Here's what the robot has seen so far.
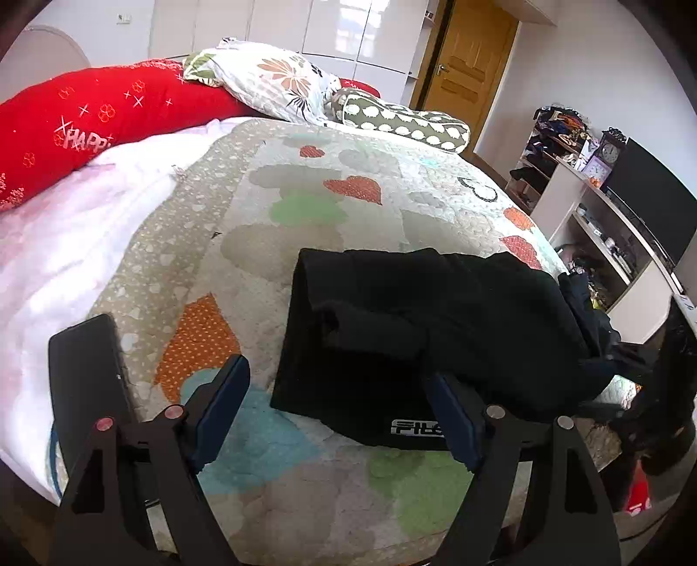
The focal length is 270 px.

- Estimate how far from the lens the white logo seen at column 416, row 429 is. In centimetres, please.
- The distance from the camera to the white logo seen at column 416, row 429 is 15.1 centimetres.
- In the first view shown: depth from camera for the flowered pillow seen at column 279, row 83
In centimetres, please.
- The flowered pillow seen at column 279, row 83 sits 50.9 centimetres from the camera.
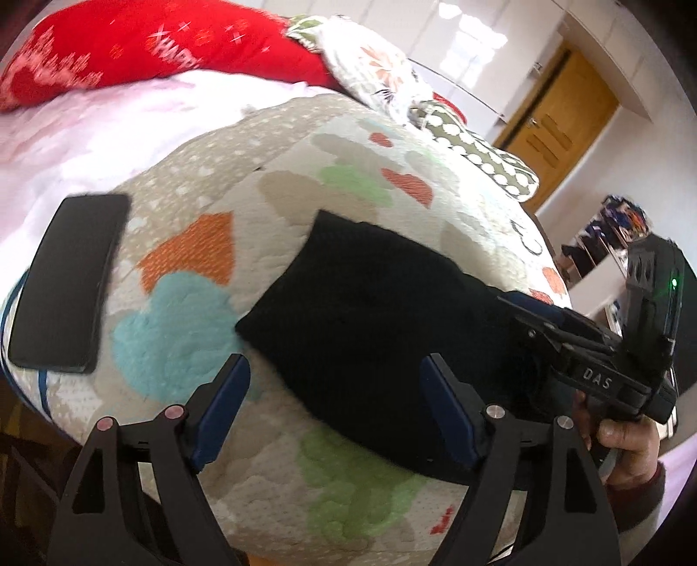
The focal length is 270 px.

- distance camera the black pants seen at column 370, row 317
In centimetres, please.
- Seen from the camera, the black pants seen at column 370, row 317 lies at a depth of 17.5 centimetres.
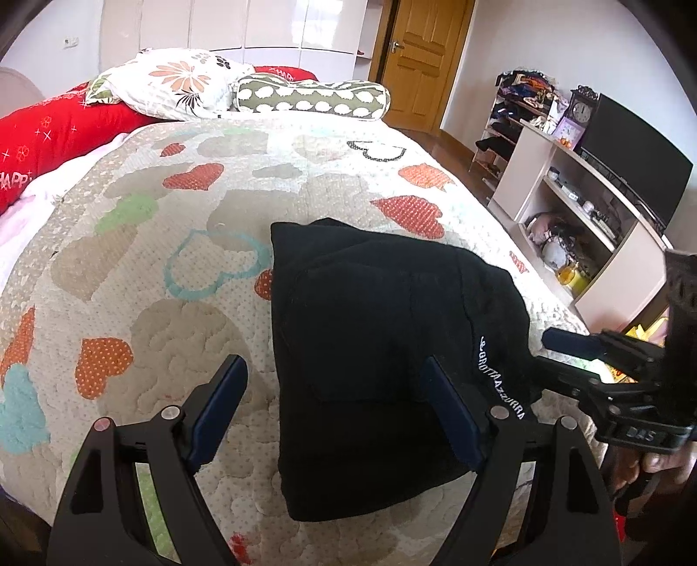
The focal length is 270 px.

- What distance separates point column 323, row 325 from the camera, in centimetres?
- Point column 323, row 325 is at a depth of 13.8 centimetres.
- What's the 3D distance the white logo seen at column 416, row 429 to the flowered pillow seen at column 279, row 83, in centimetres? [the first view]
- From the white logo seen at column 416, row 429 to the flowered pillow seen at column 279, row 83 it is 71.2 centimetres.
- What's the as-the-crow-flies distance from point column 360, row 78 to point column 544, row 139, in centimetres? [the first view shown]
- Point column 360, row 78 and point column 544, row 139 are 156.8 centimetres apart.
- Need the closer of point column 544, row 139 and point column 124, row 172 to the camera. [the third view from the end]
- In the comparison between point column 544, row 139 and point column 124, row 172, the closer to the camera is point column 124, row 172.
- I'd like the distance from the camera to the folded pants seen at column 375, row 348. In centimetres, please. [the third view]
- The range from the camera to the folded pants seen at column 375, row 348 is 13.2 centimetres.
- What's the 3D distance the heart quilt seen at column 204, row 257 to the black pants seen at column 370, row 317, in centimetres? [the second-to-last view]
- The estimated distance from the black pants seen at column 370, row 317 to the heart quilt seen at column 204, row 257 is 12.4 centimetres.
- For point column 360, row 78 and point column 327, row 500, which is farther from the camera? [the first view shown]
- Of point column 360, row 78 and point column 327, row 500, the camera is farther from point column 360, row 78.
